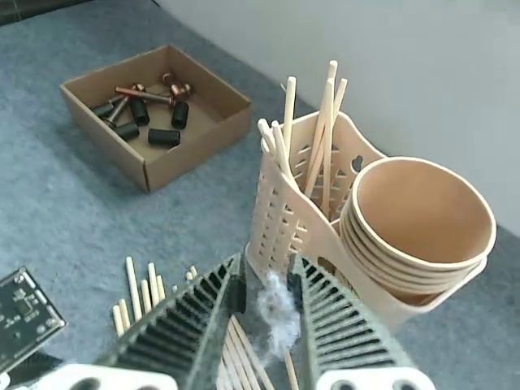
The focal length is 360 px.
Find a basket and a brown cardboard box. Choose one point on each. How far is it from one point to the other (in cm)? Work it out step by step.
Basket: pixel (289, 225), depth ~ 25.3 cm
Brown cardboard box: pixel (159, 166), depth ~ 36.9 cm
Difference across the image ~ 13.5 cm
Depth difference = 36.9 - 25.3 = 11.6 cm
Total distance = sqrt(difference across the image**2 + depth difference**2) = sqrt(13.5**2 + 11.6**2) = 17.8 cm
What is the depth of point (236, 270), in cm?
11.8
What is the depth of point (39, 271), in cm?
32.3
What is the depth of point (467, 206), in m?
0.205
